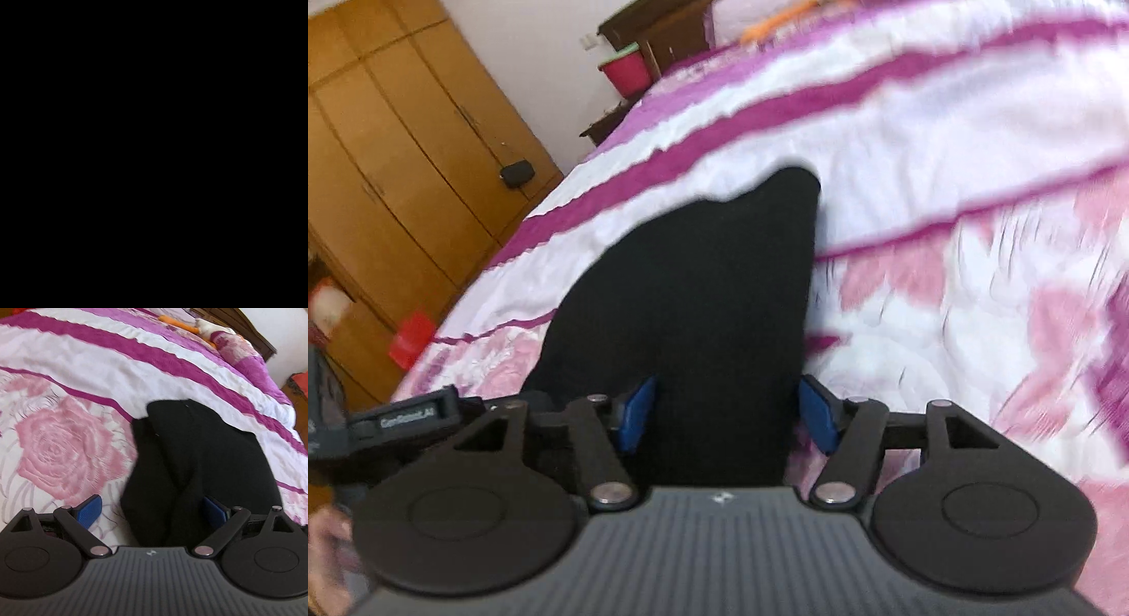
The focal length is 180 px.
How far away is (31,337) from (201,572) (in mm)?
467

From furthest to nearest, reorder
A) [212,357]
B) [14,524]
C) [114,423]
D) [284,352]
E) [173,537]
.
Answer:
[284,352]
[212,357]
[114,423]
[173,537]
[14,524]

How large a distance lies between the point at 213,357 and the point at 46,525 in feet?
3.186

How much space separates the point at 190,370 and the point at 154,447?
1.213 ft

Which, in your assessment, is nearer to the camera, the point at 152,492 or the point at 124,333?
the point at 152,492

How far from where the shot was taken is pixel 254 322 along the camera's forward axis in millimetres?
1294

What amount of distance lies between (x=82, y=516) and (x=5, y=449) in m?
0.101

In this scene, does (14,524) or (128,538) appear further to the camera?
(128,538)

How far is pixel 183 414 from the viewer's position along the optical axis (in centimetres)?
22.9

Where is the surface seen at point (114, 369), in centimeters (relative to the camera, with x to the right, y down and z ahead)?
(-6.9, -16.1, 27.3)

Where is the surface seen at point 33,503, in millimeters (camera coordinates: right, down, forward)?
(-93, 32, 112)

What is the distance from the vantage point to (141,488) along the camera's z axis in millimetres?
161

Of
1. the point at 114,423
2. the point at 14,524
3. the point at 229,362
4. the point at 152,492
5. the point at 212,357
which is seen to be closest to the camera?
the point at 14,524

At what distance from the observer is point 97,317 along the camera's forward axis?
0.546 meters

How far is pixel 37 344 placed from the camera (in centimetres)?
23.5

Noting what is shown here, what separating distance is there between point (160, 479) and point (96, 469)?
0.201 feet

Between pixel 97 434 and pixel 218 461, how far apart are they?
0.142 m

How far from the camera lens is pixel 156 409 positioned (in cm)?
22.1

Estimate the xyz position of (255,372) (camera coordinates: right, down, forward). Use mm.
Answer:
(588, -512, 808)

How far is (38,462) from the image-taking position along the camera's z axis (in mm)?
133

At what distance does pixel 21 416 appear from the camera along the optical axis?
0.480 feet

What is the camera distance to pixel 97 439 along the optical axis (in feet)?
0.593

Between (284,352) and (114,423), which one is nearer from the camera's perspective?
(114,423)
